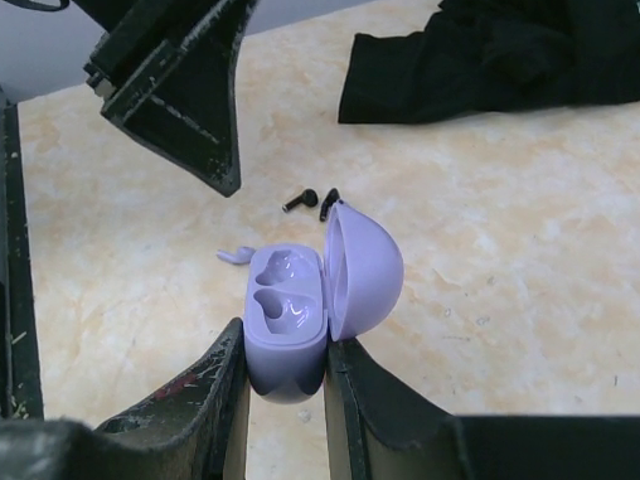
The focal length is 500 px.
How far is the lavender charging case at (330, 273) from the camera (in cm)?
12.1
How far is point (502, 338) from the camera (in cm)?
34.9
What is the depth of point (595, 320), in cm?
35.2
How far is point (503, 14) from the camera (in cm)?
56.3
